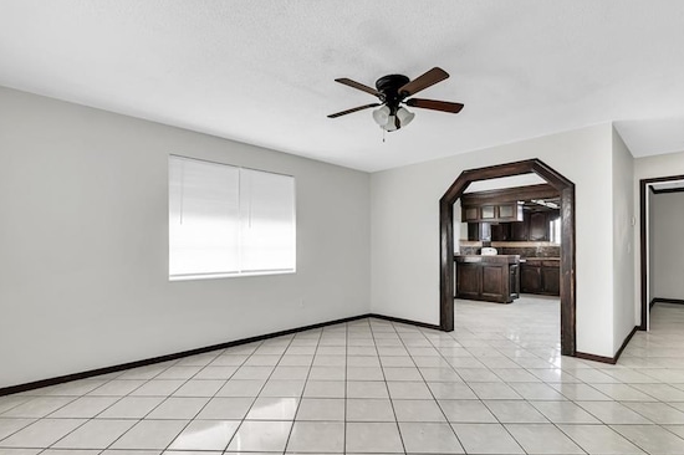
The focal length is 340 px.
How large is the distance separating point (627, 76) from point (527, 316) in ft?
15.2

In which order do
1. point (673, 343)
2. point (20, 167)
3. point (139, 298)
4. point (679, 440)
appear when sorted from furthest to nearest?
point (673, 343) → point (139, 298) → point (20, 167) → point (679, 440)

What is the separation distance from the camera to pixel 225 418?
2.49 meters

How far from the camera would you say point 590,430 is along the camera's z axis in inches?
90.0

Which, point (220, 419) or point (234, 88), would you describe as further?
point (234, 88)

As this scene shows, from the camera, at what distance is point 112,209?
3467mm

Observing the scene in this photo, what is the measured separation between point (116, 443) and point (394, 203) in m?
4.74

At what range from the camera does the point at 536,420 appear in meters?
2.43

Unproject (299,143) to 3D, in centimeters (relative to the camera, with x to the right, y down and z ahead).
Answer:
(-57, -110, 456)

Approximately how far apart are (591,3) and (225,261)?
4094 mm

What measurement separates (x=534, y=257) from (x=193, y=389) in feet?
28.2

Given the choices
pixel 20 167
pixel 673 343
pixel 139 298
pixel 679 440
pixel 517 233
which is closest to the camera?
pixel 679 440

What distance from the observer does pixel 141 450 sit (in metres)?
2.09

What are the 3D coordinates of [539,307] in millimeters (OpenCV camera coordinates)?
(4164, 1704, 7088)

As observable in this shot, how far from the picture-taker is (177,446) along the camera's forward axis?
2.12 metres

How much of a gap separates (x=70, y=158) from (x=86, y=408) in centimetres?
224

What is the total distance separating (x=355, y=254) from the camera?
5910 mm

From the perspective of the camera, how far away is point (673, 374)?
3330 mm

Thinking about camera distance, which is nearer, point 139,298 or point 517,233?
point 139,298

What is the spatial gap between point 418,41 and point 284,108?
1.56 meters

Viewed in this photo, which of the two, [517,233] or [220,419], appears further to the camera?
[517,233]

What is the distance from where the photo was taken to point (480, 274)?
8.04 metres

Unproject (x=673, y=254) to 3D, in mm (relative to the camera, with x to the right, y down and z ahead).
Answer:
(7317, 601, 7436)
